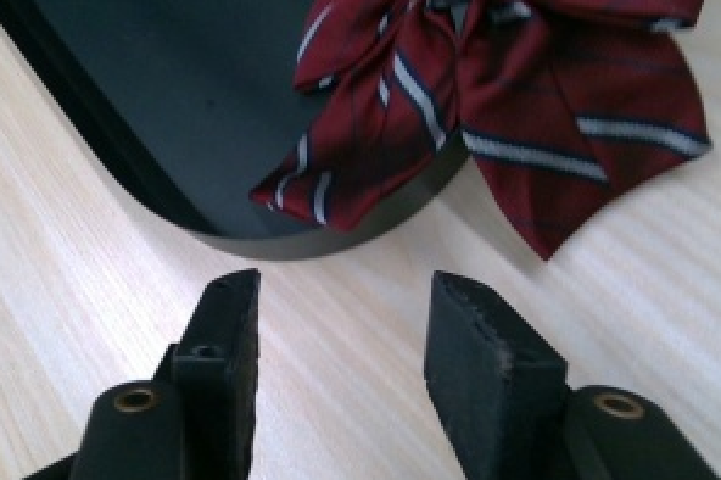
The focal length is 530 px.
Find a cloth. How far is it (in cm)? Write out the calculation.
Position in the image: (529, 67)
Edge pixels: (317, 119), (702, 119)
Apparent size = 702 - 317 = 385 px
Physical size ~ 11.8 cm
Distance = focal length * physical size / apparent size = 530 * 11.8 / 385 = 16.2 cm
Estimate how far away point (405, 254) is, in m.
0.185
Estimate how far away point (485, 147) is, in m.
0.154
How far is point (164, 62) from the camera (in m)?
0.231
